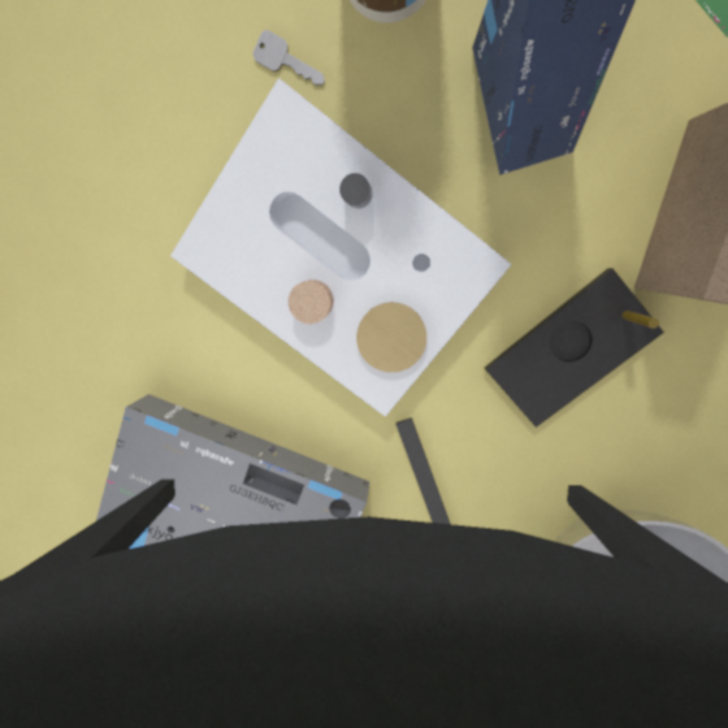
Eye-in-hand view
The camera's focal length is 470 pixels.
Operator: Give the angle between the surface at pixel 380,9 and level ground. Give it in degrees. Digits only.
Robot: 89
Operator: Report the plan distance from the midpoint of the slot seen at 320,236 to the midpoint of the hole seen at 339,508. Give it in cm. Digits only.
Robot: 21.3
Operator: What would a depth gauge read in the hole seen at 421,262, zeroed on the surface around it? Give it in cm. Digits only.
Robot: 1.2
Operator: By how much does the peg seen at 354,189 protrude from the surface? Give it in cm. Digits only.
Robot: 2.5
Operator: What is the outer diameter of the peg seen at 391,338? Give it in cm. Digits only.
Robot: 5.2
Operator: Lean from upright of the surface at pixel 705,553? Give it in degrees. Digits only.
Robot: 25
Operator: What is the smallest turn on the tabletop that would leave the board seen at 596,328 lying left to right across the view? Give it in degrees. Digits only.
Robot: 42
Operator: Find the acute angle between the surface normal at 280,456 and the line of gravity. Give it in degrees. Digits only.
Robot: 90
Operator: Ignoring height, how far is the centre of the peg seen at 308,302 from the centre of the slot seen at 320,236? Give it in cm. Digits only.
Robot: 4.6
